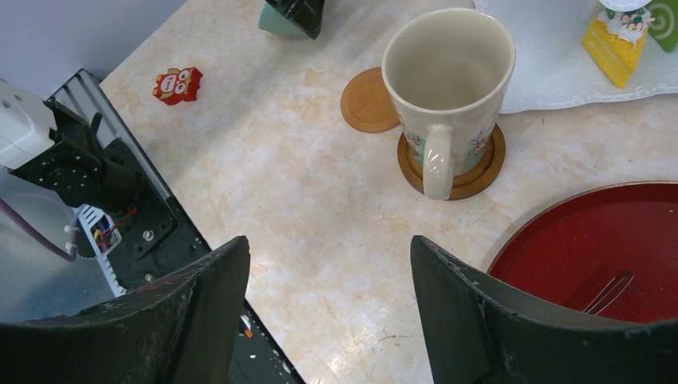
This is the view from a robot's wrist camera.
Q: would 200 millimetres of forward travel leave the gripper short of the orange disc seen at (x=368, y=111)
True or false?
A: true
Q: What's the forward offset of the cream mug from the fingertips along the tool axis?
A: Close to 194 millimetres.
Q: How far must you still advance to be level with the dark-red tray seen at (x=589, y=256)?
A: I'd say 72 millimetres.
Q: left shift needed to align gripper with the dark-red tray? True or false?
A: false
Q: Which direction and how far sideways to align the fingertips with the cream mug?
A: My estimate is 97 millimetres right.
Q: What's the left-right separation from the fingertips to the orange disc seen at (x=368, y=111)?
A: My estimate is 39 millimetres right.
